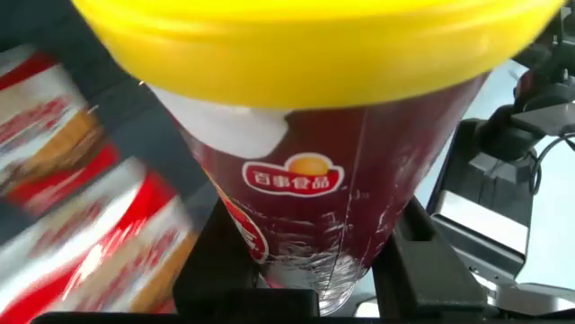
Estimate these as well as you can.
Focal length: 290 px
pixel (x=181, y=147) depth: 365 mm
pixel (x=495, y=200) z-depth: 453 mm
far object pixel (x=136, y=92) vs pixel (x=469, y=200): Pixel (x=469, y=200)
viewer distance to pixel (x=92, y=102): 333 mm
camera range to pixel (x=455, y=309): 63 mm
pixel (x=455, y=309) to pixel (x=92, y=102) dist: 387 mm
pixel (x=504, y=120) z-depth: 458 mm
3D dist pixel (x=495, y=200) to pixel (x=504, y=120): 127 mm
